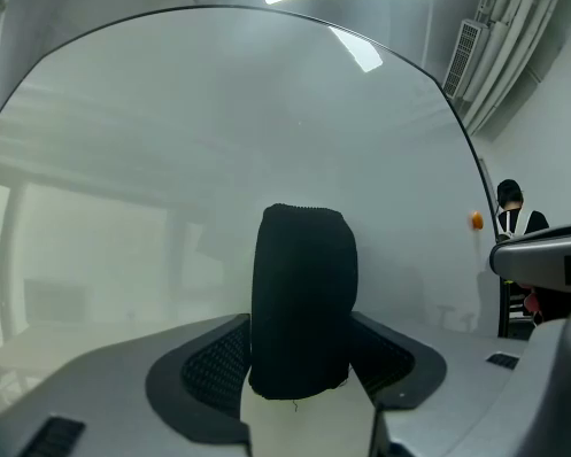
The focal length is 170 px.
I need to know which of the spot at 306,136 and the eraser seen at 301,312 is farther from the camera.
Looks like the spot at 306,136.
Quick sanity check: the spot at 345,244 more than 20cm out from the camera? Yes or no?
No.
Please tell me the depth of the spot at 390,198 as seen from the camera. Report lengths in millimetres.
The spot at 390,198 sits about 156mm away.
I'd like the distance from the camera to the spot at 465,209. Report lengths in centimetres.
Roughly 18.7cm.
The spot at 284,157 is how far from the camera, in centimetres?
Estimated at 14.4cm.
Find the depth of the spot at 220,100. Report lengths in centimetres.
14.8cm, roughly.
